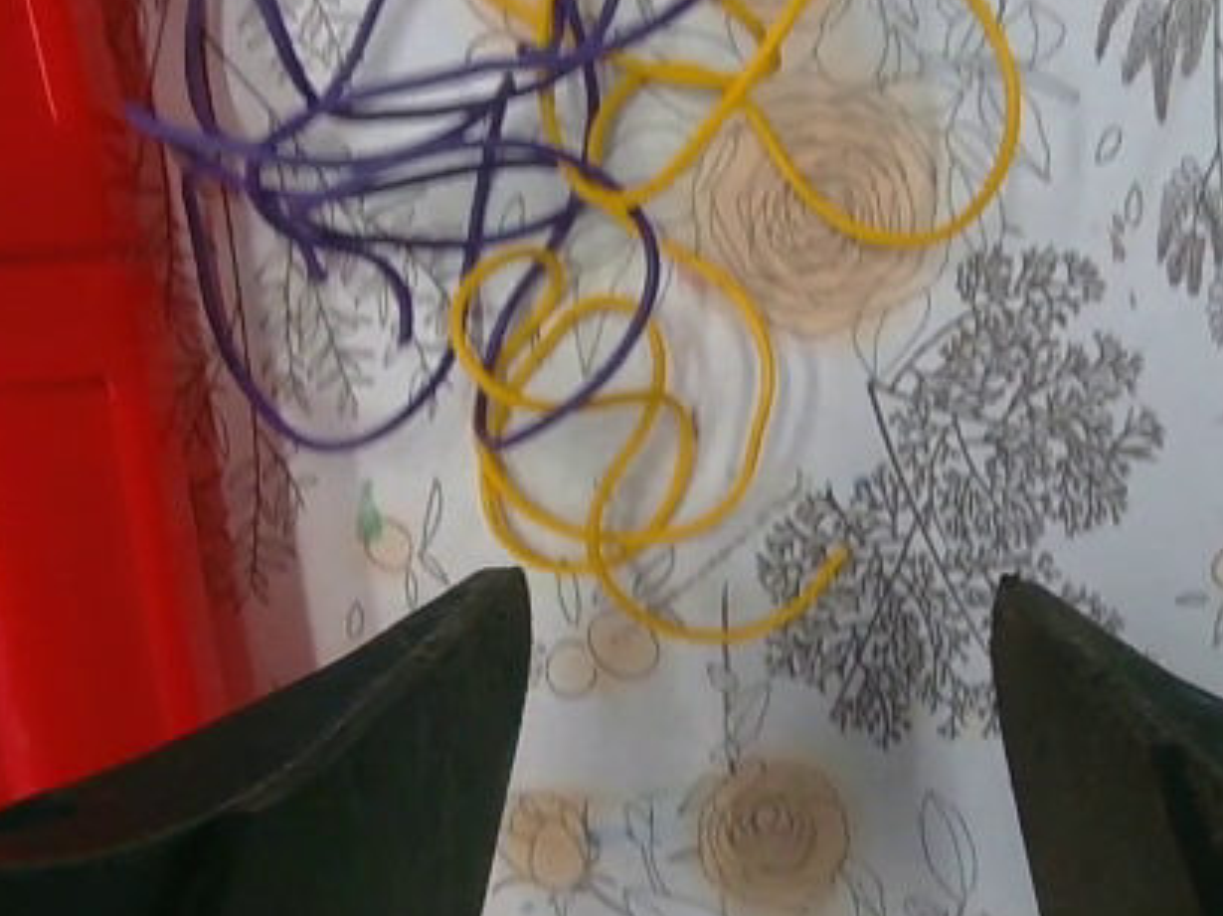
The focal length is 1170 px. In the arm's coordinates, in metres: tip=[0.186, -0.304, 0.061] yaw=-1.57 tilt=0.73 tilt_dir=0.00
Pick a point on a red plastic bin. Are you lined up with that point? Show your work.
Red plastic bin: pixel (28, 640)
Going straight down, the gripper lands at: (764, 536)
Error right in the image ≈ -0.095 m
Error up in the image ≈ -0.005 m
Image right, in the arm's axes = (cos(yaw), sin(yaw)) = (cos(-1.57), sin(-1.57)) = (0.001, -1.000)
Image up, in the arm's axes = (-sin(yaw), cos(yaw)) = (1.000, 0.001)
Move = error right × image right + error up × image up = -0.095 × (0.001, -1.000) + (-0.005) × (1.000, 0.001) = (-0.005, 0.095) m
Goal = tip + move = (0.186, -0.304) + (-0.005, 0.095) = (0.181, -0.209) m
Distance to move = √((-0.005)² + 0.095²) = 0.095 m
Lined up (within 0.02 m)? 0.095 ≥ 0.02, so no
